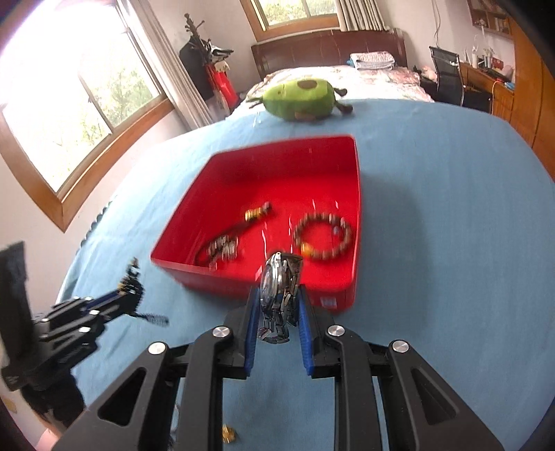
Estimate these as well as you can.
So how far away from us is the steel-link wristwatch at 279,288 in this picture?
~10.9 centimetres
Report the depth value at pixel 124,106.
~118.4 centimetres
From where this photo was taken, how far away is pixel 226,191?
~38.2 centimetres
In terms of distance from the camera, does pixel 370,171 exceed pixel 136,218?
No
Does the gap between the lens and pixel 262,229 exceed 70 centimetres?
No
